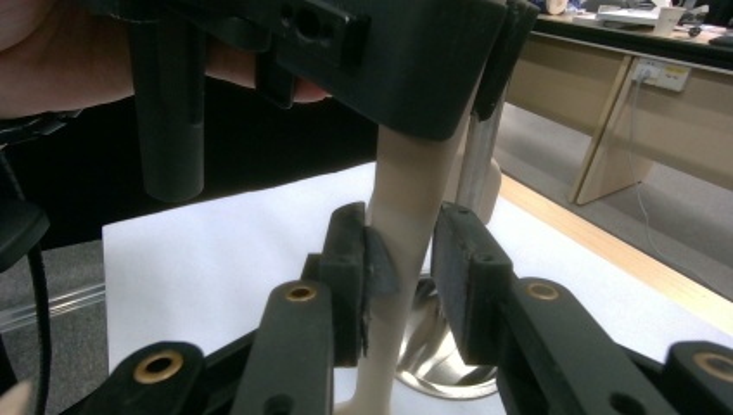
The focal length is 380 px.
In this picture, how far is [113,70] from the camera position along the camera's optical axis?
5.85 inches

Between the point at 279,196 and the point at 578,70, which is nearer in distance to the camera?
the point at 279,196

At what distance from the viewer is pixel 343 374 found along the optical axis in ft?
1.005

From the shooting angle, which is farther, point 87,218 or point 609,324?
point 87,218

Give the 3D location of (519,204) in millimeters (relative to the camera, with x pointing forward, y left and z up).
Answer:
(565, -231, 4)

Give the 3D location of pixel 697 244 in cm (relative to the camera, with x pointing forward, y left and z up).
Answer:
(157.2, -139.9, -15.7)

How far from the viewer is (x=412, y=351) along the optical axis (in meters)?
0.323

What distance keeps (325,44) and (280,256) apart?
373 mm

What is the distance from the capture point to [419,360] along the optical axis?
1.038 feet

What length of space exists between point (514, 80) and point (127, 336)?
6.059 ft

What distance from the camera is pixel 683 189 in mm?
1946

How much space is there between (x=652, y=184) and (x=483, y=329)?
7.959 ft

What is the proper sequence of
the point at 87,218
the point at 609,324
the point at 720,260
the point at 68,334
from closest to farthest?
the point at 609,324
the point at 87,218
the point at 68,334
the point at 720,260

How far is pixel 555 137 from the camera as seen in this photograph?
2.037 m

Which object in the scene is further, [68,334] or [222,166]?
[68,334]

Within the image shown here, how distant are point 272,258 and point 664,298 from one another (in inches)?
16.71

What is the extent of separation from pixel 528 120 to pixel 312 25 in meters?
2.405

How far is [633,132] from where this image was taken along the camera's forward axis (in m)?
1.485

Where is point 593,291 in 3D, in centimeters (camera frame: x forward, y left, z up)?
(39.8, -24.3, -8.9)

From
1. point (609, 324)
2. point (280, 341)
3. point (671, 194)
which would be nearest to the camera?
point (280, 341)

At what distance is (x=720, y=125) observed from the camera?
126.8 cm

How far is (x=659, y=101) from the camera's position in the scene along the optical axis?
4.524ft

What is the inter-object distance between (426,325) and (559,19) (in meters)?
1.250
